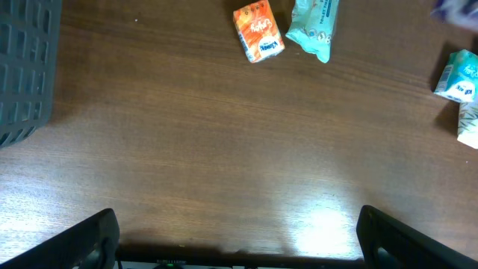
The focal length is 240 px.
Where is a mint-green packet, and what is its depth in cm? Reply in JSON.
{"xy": [314, 12], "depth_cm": 33.5}
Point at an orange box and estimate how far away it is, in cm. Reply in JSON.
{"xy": [255, 22], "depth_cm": 34.1}
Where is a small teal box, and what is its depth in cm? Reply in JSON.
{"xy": [458, 79], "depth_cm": 39.5}
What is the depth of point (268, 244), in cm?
41.8
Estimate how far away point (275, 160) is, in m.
0.401
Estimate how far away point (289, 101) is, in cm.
39.3
